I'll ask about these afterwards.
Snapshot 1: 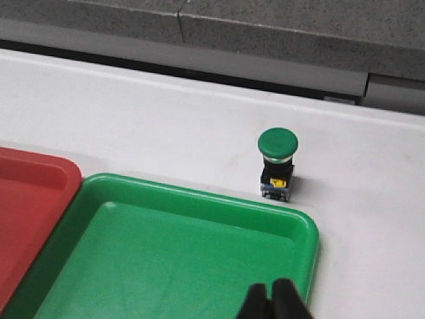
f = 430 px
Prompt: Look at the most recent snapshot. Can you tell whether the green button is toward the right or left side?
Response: Right.

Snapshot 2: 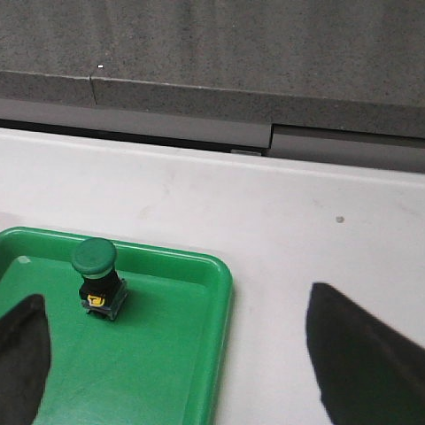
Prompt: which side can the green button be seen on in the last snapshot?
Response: Left.

